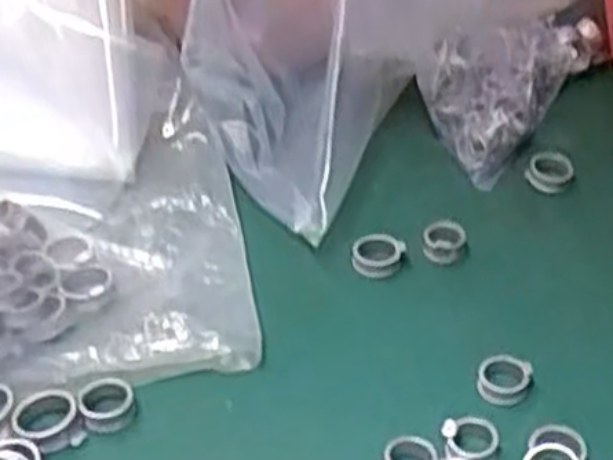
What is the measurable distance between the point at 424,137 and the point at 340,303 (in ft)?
0.455

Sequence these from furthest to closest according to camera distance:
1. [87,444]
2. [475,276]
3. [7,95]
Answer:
[7,95], [475,276], [87,444]

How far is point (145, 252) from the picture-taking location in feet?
1.746

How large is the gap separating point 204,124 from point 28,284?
0.477ft

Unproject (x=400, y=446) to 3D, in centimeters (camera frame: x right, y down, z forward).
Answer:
(3.9, 9.0, 42.2)

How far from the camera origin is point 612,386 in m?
0.451

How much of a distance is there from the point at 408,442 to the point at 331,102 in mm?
202

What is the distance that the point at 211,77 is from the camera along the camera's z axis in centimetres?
54.8

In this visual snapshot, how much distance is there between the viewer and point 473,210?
553mm

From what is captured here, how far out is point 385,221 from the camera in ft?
1.767

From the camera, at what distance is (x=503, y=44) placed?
63.2 cm

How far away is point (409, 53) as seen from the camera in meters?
0.631

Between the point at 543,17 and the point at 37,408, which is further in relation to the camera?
the point at 543,17

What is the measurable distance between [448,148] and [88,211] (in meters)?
0.199

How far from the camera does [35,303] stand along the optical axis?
0.488 m

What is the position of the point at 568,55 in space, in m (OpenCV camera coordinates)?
(0.170, -0.114, 0.651)

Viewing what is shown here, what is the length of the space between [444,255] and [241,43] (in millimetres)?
160

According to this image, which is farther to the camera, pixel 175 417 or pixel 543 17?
pixel 543 17

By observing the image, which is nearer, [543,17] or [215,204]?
[215,204]

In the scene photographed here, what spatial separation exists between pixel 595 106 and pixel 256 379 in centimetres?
30.2

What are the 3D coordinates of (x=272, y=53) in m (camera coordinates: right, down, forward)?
(-0.018, -0.100, 0.593)

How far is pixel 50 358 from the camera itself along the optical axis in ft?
1.590

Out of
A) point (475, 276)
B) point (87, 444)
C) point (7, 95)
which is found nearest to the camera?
point (87, 444)
